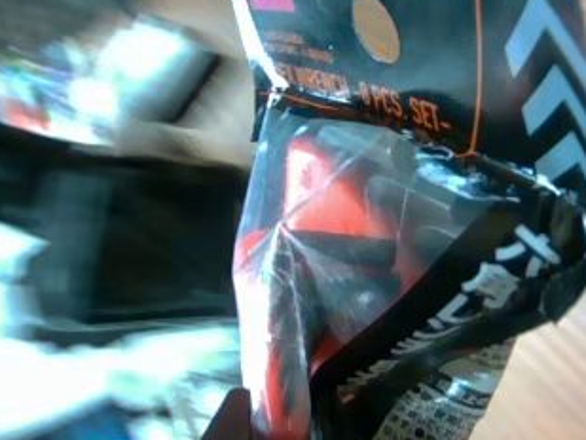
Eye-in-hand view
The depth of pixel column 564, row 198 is 87 mm.
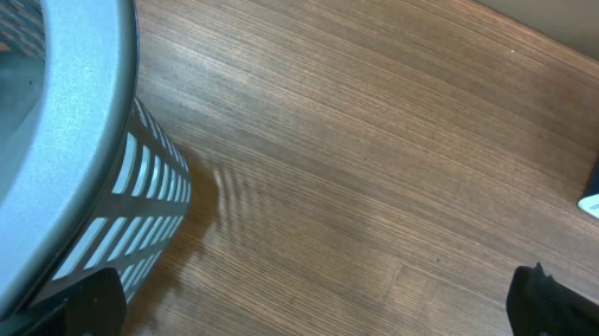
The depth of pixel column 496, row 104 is 380 mm.
